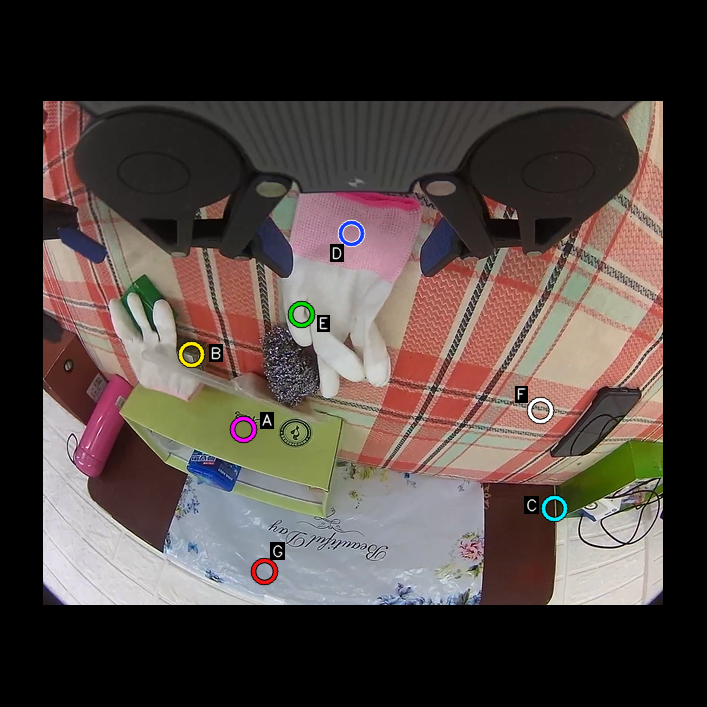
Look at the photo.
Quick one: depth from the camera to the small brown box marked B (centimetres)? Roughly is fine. 26 cm
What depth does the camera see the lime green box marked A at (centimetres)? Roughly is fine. 29 cm
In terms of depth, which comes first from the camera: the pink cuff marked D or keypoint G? the pink cuff marked D
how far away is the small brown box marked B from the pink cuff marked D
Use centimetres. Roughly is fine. 21 cm
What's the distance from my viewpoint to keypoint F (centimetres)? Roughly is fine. 25 cm
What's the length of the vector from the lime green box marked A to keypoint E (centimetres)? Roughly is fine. 17 cm
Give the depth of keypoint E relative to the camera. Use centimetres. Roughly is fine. 20 cm
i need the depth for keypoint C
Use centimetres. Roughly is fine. 38 cm
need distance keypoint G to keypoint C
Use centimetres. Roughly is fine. 51 cm
